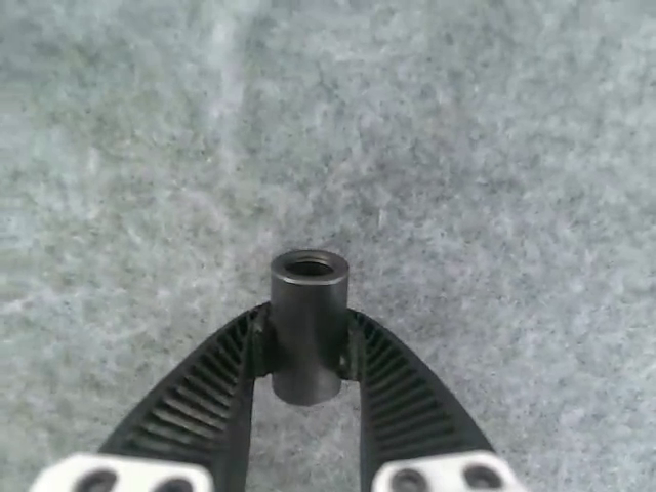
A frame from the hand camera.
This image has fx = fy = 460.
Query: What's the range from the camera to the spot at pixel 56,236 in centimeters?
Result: ~12.5 cm.
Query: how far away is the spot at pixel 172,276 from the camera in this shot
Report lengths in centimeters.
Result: ~12.9 cm.
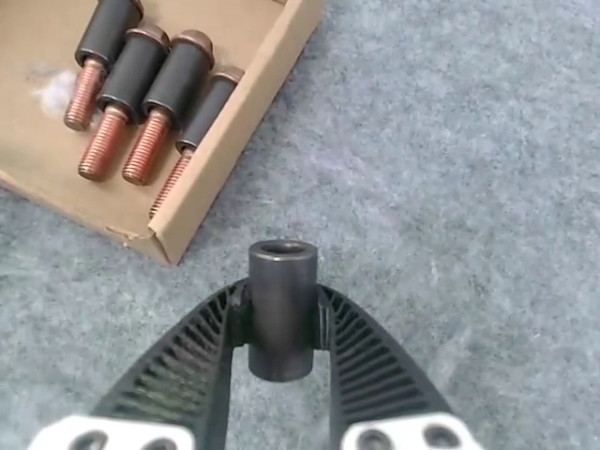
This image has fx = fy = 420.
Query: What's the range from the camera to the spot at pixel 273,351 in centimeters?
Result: ~11.9 cm.
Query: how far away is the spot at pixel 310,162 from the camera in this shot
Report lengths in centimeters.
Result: ~19.6 cm.
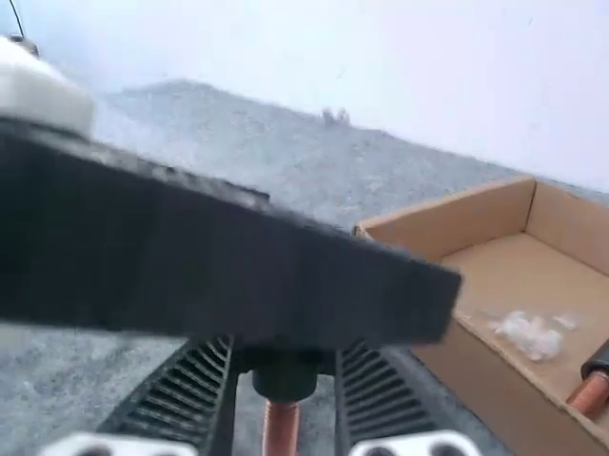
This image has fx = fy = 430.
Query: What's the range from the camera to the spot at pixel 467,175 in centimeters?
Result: ~43.3 cm.
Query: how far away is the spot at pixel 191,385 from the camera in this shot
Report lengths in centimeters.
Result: ~8.9 cm.
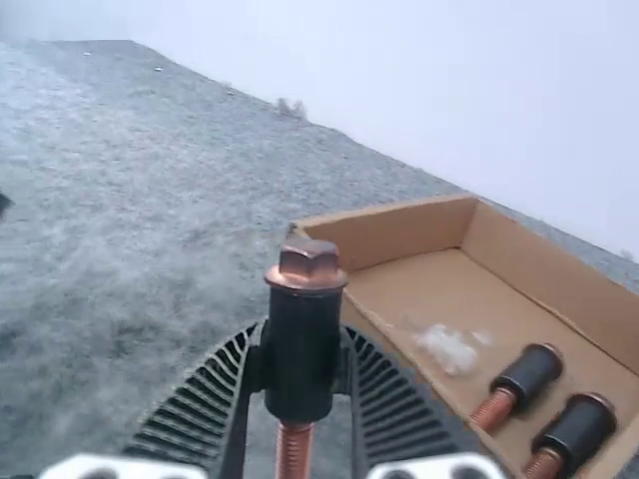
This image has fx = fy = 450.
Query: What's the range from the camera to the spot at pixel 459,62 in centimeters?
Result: ~44.7 cm.
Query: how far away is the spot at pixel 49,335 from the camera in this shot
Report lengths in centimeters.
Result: ~18.0 cm.
